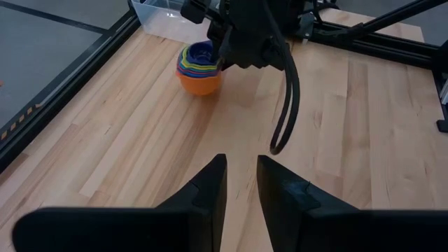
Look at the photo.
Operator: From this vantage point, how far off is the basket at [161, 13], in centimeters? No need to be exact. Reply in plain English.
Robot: The range from the camera to the basket at [161, 13] is 50 cm.
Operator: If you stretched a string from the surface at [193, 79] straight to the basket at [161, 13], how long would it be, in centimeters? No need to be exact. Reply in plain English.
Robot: The 3D distance between the surface at [193, 79] and the basket at [161, 13] comes to 22 cm.
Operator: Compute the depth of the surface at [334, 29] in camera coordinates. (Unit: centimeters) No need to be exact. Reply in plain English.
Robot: The surface at [334, 29] is at a depth of 58 cm.
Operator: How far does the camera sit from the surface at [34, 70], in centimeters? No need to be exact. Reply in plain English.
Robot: The surface at [34, 70] has a depth from the camera of 168 cm.
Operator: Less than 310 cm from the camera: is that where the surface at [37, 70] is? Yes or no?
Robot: Yes
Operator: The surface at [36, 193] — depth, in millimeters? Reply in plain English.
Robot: The surface at [36, 193] has a depth from the camera of 342 mm.
